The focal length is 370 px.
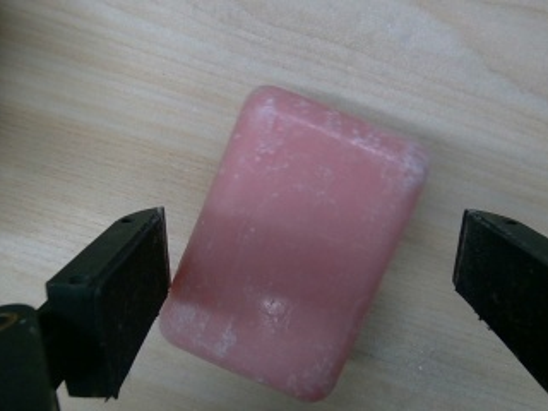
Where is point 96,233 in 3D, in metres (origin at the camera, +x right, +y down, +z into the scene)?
(-0.063, 0.010, 0.132)

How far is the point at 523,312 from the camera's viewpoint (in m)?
0.07

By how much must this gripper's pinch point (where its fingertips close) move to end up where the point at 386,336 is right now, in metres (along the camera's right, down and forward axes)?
(0.028, 0.038, 0.013)

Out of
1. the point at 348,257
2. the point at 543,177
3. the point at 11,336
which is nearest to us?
the point at 11,336

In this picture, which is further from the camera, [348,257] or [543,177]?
[543,177]

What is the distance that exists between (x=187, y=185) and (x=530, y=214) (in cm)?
11.4

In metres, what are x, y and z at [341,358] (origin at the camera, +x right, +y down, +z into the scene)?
(0.018, 0.042, 0.101)

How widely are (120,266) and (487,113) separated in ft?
0.38

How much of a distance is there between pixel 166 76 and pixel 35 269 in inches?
3.31

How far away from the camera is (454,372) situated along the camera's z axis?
123mm

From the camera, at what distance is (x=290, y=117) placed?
0.316 feet

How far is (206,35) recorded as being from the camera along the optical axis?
0.413 feet

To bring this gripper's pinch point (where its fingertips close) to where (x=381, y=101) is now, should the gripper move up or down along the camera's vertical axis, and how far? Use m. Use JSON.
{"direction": "up", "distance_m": 0.041}

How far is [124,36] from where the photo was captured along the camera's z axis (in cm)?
12.8

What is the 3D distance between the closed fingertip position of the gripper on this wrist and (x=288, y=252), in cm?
1.7

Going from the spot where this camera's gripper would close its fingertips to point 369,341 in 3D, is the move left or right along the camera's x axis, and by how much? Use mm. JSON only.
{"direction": "right", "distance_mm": 22}

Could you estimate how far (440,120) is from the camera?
12.1 cm

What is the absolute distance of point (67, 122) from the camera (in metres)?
0.13

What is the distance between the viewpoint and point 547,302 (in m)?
0.07

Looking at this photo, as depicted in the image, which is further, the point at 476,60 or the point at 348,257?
the point at 476,60

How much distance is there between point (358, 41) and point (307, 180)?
0.187 feet

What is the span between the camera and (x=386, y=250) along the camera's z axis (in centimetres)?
9.8

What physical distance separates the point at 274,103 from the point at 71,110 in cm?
7.9

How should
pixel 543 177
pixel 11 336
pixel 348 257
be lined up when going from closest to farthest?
pixel 11 336 → pixel 348 257 → pixel 543 177

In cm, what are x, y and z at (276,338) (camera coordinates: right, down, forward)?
(0.1, 3.5, 9.9)

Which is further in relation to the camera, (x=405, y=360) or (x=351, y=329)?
(x=405, y=360)
